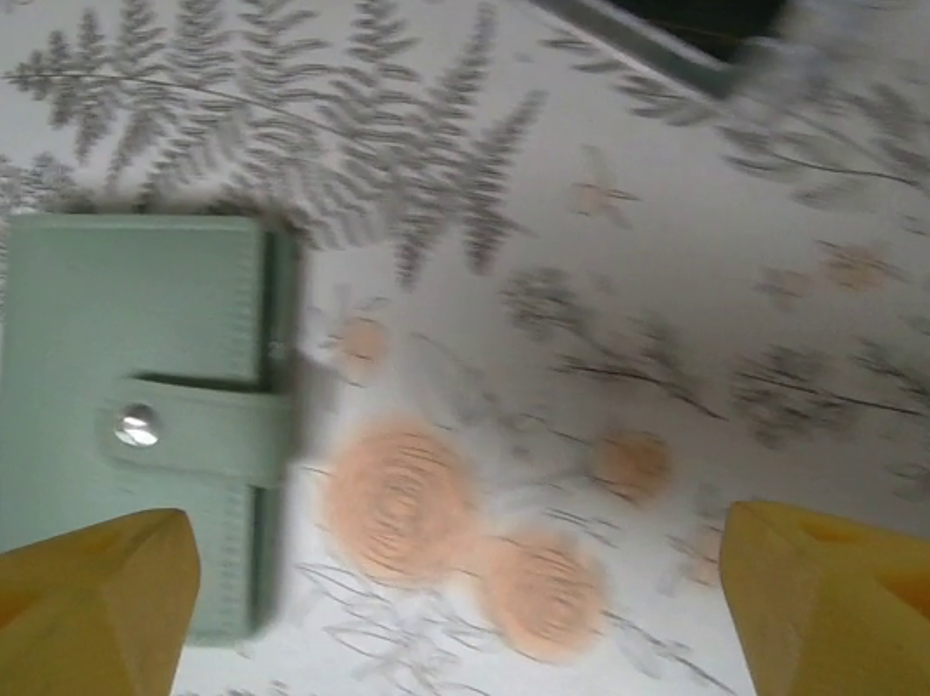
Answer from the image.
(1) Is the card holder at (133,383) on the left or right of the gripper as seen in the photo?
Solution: left
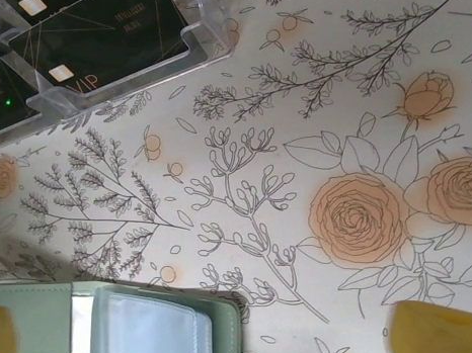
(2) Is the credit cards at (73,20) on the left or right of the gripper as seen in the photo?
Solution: left
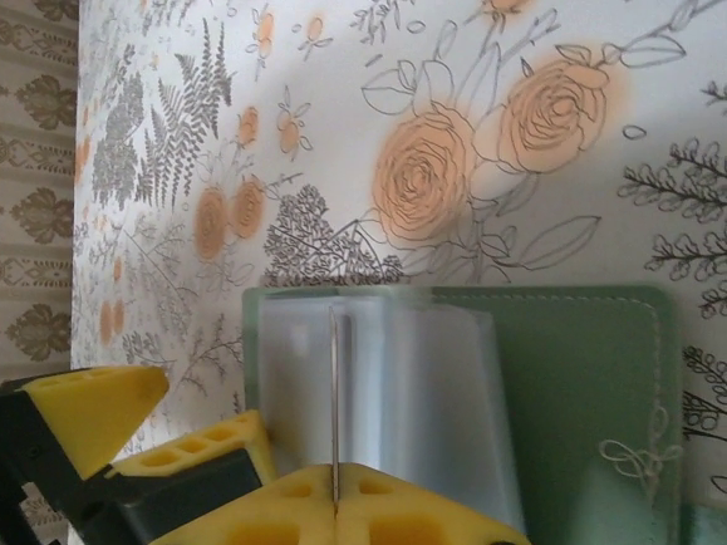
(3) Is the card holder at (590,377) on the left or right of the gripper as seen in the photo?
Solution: right
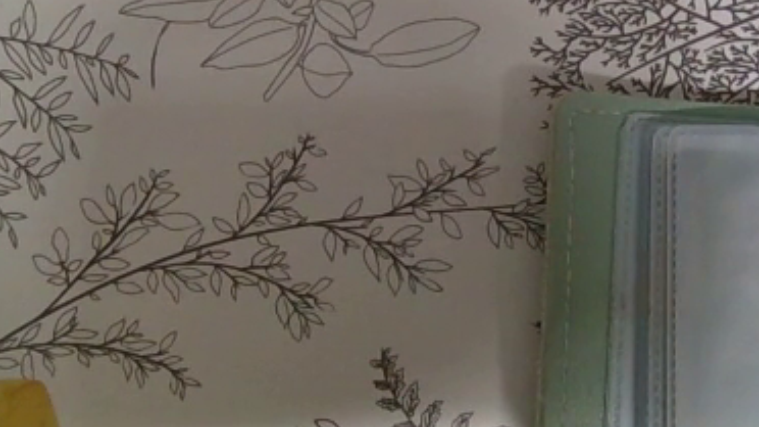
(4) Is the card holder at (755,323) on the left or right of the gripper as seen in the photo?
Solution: right
